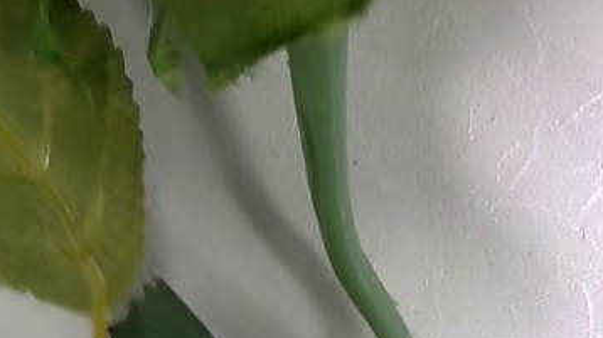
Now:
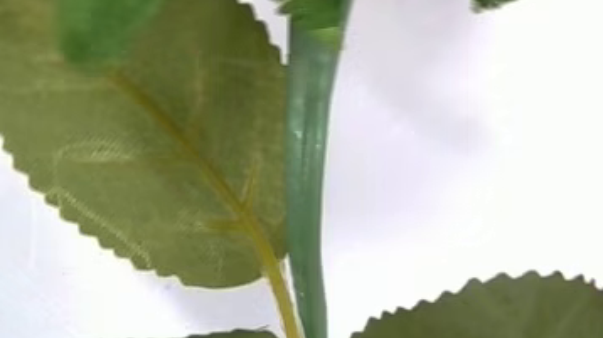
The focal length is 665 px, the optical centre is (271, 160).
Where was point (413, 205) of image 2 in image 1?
out of view
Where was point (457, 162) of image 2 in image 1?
out of view
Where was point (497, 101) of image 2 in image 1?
out of view
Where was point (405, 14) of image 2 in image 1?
out of view
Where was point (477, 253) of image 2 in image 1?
out of view
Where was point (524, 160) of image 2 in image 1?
out of view
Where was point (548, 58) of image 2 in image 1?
out of view
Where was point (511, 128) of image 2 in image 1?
out of view
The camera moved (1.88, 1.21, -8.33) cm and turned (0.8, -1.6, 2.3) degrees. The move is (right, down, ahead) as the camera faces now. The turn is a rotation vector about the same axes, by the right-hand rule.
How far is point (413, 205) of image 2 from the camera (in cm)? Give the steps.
In image 1: out of view, so can't triangulate
Depth ≈ 17.7 cm
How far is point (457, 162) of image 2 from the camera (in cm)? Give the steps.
In image 1: out of view, so can't triangulate
Depth ≈ 17.5 cm
